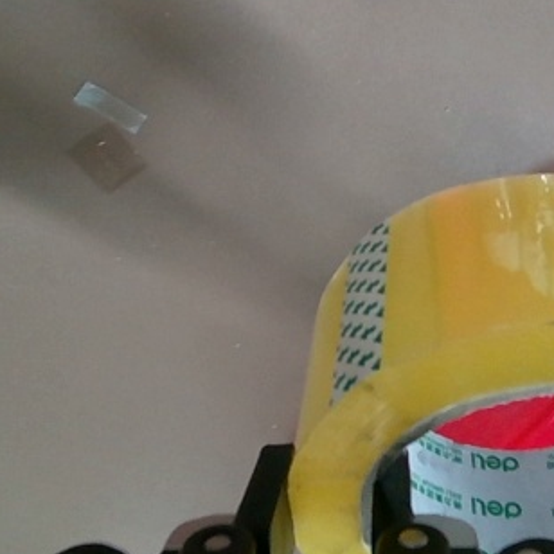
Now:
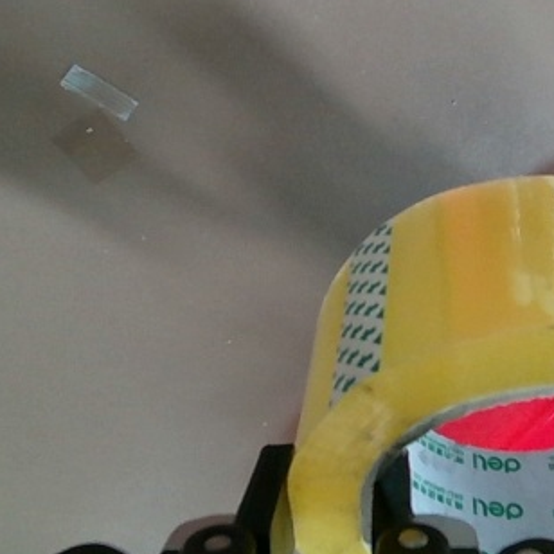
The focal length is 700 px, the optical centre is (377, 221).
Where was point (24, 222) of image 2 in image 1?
[41, 231]
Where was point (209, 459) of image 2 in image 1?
[220, 462]
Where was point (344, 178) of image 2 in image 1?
[344, 185]
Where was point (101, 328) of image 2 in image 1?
[115, 333]
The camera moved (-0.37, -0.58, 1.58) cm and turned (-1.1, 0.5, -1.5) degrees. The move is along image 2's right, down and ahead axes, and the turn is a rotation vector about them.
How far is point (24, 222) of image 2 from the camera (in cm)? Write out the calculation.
Match in image 1: (41, 231)
Lens distortion: small
Corrected for the turn = (41, 231) rotated by (1.1, -0.5, 1.5) degrees = (33, 209)
Shift in y = 209 - 222 = -13 px
Pixels from centre = 209 - 221 = -12 px
Depth = (focal length · move down - pixels from centre · move ahead) / shift = (700 · (-0.58) - (-12) · 1.58) / (-13) = (-406 - (-18.96)) / (-13) = -387.04 / (-13) = 29.8 cm
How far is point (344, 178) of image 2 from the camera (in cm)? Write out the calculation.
Match in image 1: (344, 185)
Lens distortion: small
Corrected for the turn = (344, 185) rotated by (1.1, -0.5, 1.5) degrees = (339, 171)
Shift in y = 171 - 178 = -7 px, too small to triangulate
Estimated depth ≈ 37.1 cm
